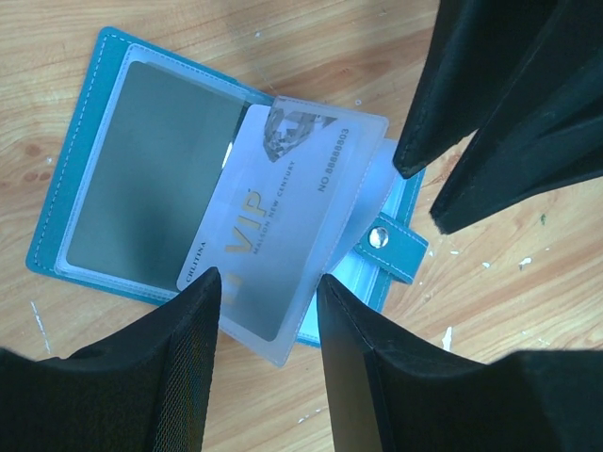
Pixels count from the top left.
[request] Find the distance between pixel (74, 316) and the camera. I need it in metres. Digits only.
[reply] 0.16
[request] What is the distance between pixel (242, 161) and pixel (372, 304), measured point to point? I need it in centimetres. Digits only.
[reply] 9
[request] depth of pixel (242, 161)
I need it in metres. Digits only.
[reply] 0.17
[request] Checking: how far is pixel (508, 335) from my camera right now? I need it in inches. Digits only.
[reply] 9
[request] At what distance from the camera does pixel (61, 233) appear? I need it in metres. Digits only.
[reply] 0.15
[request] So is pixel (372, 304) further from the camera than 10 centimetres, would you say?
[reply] yes
